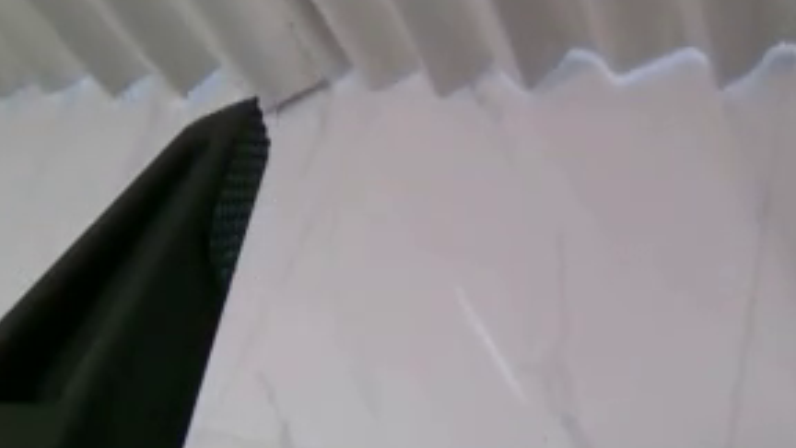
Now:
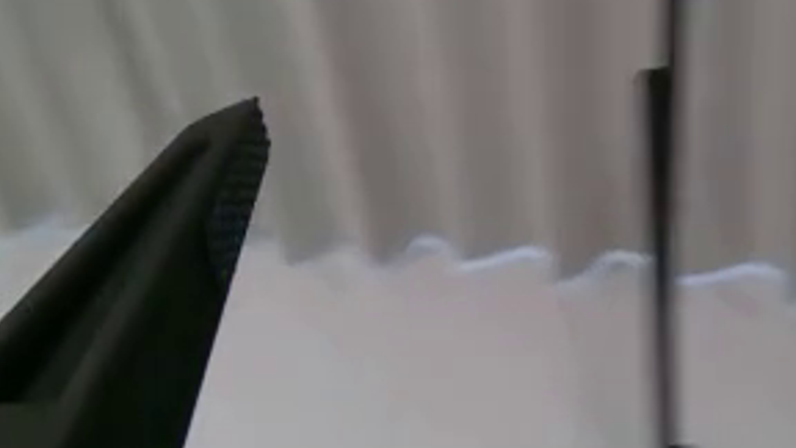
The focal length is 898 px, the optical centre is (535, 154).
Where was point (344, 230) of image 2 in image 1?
[490, 56]
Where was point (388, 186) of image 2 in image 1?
[528, 7]
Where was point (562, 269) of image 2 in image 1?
[724, 75]
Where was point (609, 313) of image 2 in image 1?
[780, 116]
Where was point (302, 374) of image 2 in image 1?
[471, 211]
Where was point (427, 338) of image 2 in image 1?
[589, 162]
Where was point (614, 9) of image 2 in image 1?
out of view
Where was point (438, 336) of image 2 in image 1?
[600, 158]
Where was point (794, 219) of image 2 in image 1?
out of view
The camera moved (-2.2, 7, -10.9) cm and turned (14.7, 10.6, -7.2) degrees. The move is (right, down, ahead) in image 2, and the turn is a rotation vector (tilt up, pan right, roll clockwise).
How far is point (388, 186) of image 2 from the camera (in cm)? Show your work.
Same point in image 1: (528, 7)
Lens distortion: small
Without the rotation = (528, 7) rotated by (-14.7, -10.6, 7.2) degrees = (364, 228)
Disparity in y = 228 − 186 = 42 px
Pixels from centre = 228 − 154 = 74 px
Depth = (focal length × move down − pixels from centre × move ahead) / disparity = (898 × 7 − 74 × (-10.9)) / 42 = (6286 − (-806.6)) / 42 = 7092.6 / 42 = 168.9 cm
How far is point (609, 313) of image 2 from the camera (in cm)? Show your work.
Same point in image 1: (780, 116)
Lens distortion: small
Without the rotation = (780, 116) rotated by (-14.7, -10.6, 7.2) degrees = (600, 368)
Disparity in y = 368 − 313 = 55 px
Pixels from centre = 368 − 154 = 214 px
Depth = (focal length × move down − pixels from centre × move ahead) / disparity = (898 × 7 − 214 × (-10.9)) / 55 = (6286 − (-2332.6)) / 55 = 8618.6 / 55 = 156.7 cm
